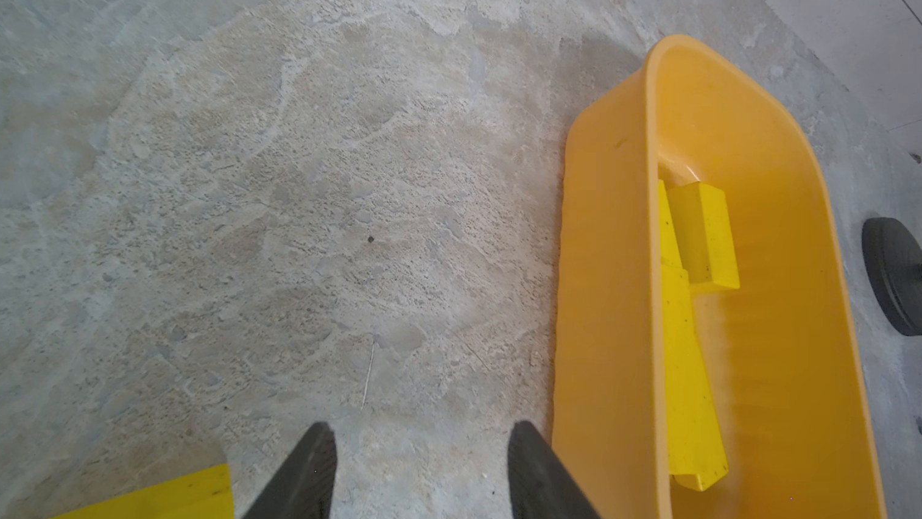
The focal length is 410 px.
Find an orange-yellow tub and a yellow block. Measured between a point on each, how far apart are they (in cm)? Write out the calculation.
Orange-yellow tub: pixel (690, 123), depth ≈ 25.8 cm
Yellow block: pixel (698, 202), depth ≈ 24.3 cm
Gap in the image plane ≈ 4.7 cm
Depth gap = 25.8 − 24.3 = 1.5 cm
Distance = √(gap in the image plane² + depth gap²) = √(4.7² + 1.5²) = 4.9 cm
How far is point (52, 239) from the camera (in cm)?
12.7
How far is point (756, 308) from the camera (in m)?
0.25
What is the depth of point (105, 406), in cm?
12.3
